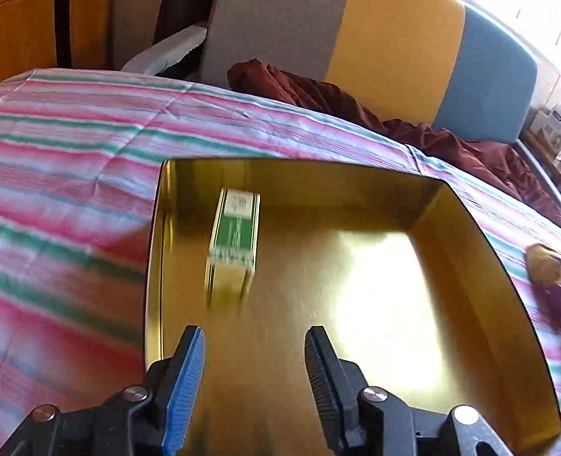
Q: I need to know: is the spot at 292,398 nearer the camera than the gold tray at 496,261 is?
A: yes
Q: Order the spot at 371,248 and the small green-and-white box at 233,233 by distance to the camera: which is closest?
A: small green-and-white box at 233,233
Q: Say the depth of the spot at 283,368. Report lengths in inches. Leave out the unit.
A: 7
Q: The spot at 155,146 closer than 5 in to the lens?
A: no
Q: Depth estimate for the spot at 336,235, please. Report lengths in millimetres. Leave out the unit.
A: 274
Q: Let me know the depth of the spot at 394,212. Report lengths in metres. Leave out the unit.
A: 0.31
